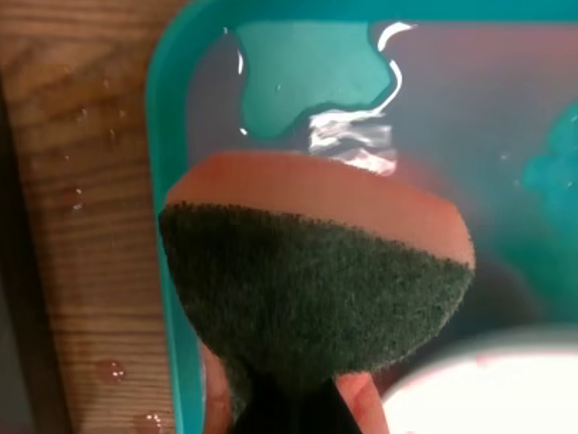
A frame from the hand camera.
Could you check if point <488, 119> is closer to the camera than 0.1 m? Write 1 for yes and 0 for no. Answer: 0
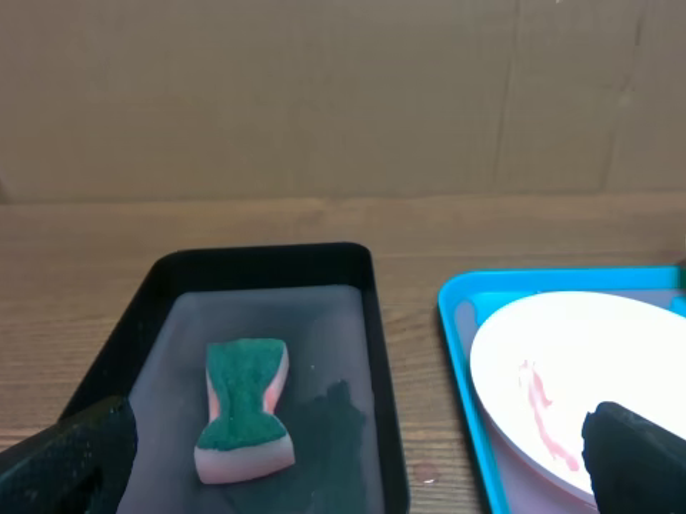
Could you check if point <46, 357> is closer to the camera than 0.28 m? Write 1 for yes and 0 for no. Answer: 0
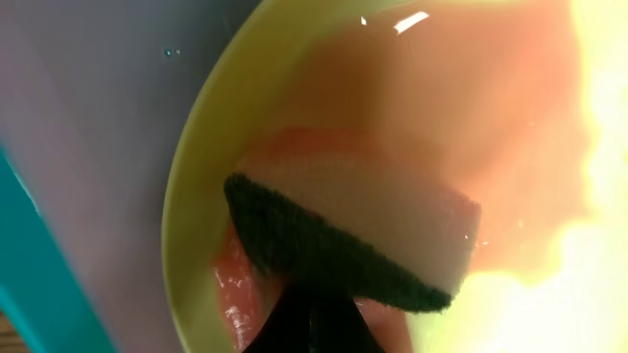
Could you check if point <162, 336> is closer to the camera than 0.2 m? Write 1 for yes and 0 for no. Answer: 1
